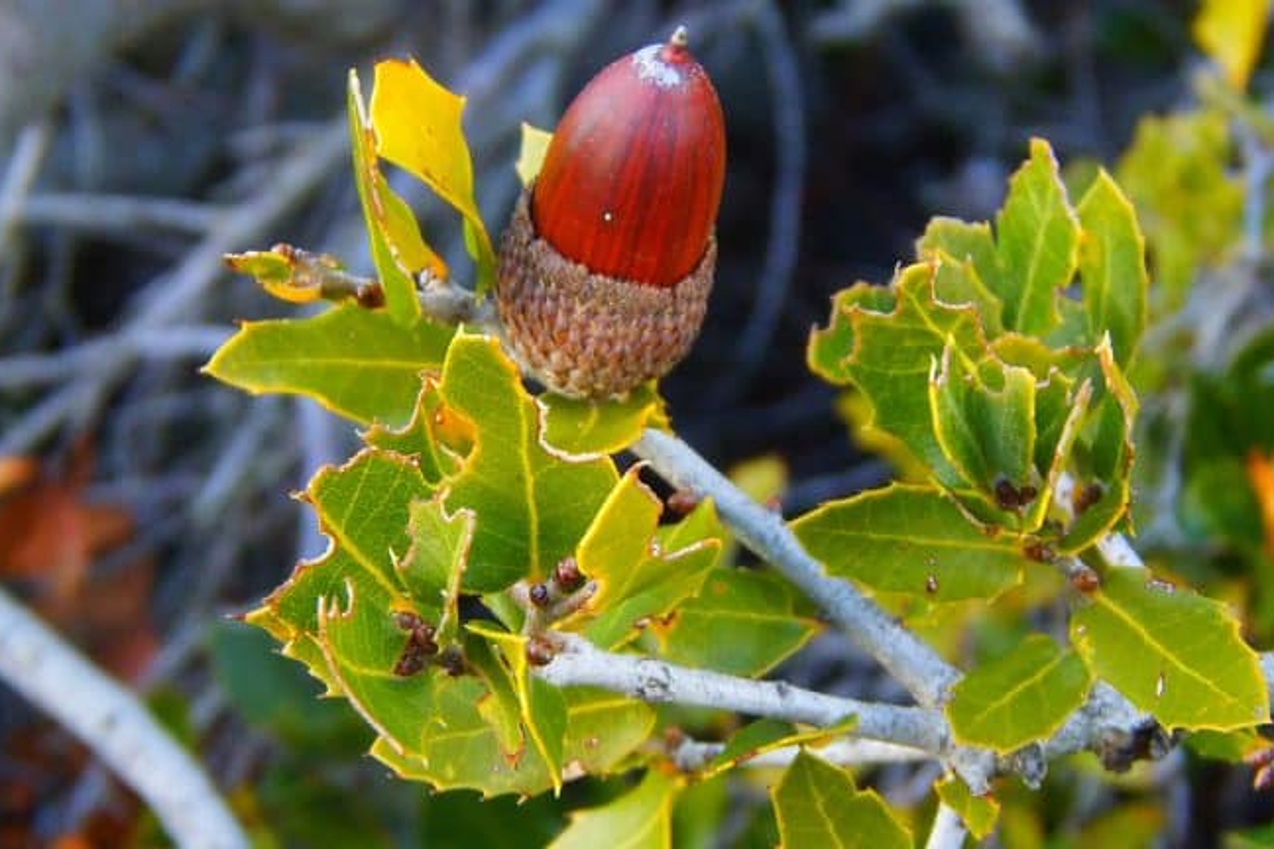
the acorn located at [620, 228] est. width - 16 millimetres
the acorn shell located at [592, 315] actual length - 16 millimetres
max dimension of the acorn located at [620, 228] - 30 millimetres
